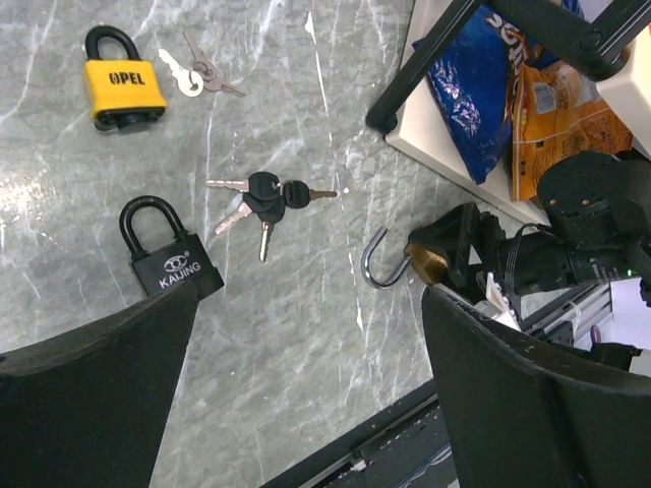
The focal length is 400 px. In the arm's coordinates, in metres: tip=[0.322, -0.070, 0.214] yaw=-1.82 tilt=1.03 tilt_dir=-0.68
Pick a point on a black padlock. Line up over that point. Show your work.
Black padlock: at (179, 261)
Where the gripper would land: (180, 271)
Gap right in the image ≈ -0.002 m
Gap up in the image ≈ 0.007 m
Image right, in the arm's axes = (cos(yaw), sin(yaw)) = (cos(-1.82), sin(-1.82)) = (-0.247, -0.969)
Image up, in the arm's axes = (-sin(yaw), cos(yaw)) = (0.969, -0.247)
Move = gap right · image right + gap up · image up = -0.002 · (-0.247, -0.969) + 0.007 · (0.969, -0.247) = (0.007, 0.000) m
Target = tip + move = (0.322, -0.070) + (0.007, 0.000) = (0.329, -0.070) m
Length of the move = √(0.007² + 0.000²) = 0.007 m
Lined up already (within 0.02 m)? 0.007 < 0.02, so yes
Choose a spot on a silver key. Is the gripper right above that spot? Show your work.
Silver key: at (242, 210)
Where the gripper would land: (180, 271)
Gap right in the image ≈ 0.058 m
Gap up in the image ≈ 0.051 m
Image right, in the arm's axes = (cos(yaw), sin(yaw)) = (cos(-1.82), sin(-1.82)) = (-0.247, -0.969)
Image up, in the arm's axes = (-sin(yaw), cos(yaw)) = (0.969, -0.247)
Move = gap right · image right + gap up · image up = 0.058 · (-0.247, -0.969) + 0.051 · (0.969, -0.247) = (0.035, -0.069) m
Target = tip + move = (0.322, -0.070) + (0.035, -0.069) = (0.357, -0.139) m
Length of the move = √(0.035² + (-0.069)²) = 0.077 m
Lined up (within 0.02 m)? 0.077 ≥ 0.02, so no
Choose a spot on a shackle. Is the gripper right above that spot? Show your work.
Shackle: at (145, 200)
Where the gripper would land: (180, 271)
Gap right in the image ≈ -0.024 m
Gap up in the image ≈ 0.052 m
Image right, in the arm's axes = (cos(yaw), sin(yaw)) = (cos(-1.82), sin(-1.82)) = (-0.247, -0.969)
Image up, in the arm's axes = (-sin(yaw), cos(yaw)) = (0.969, -0.247)
Move = gap right · image right + gap up · image up = -0.024 · (-0.247, -0.969) + 0.052 · (0.969, -0.247) = (0.056, 0.010) m
Target = tip + move = (0.322, -0.070) + (0.056, 0.010) = (0.378, -0.060) m
Length of the move = √(0.056² + 0.010²) = 0.057 m
Lined up (within 0.02 m)? 0.057 ≥ 0.02, so no
